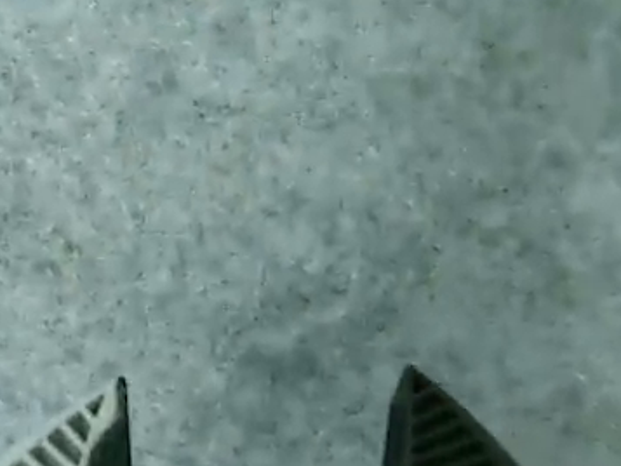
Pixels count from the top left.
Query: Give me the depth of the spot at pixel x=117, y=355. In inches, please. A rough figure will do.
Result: Somewhere near 7in.
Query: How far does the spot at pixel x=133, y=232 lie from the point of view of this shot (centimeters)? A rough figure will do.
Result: It's 18cm away.
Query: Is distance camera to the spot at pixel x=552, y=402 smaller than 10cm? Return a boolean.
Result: false
